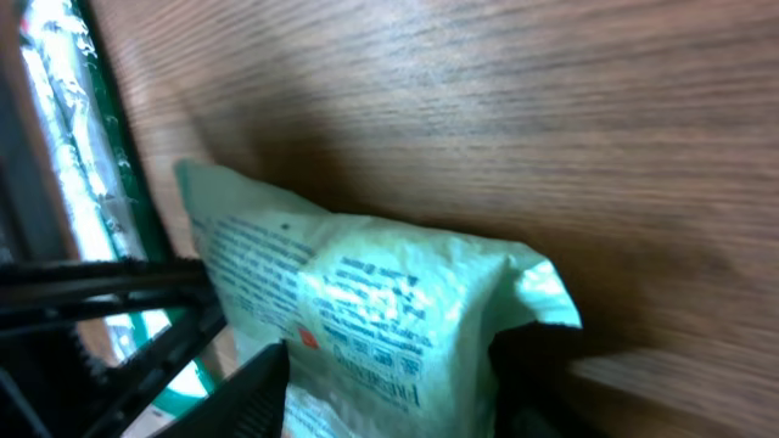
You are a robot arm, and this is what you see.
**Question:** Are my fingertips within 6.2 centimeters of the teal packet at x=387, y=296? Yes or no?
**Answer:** Yes

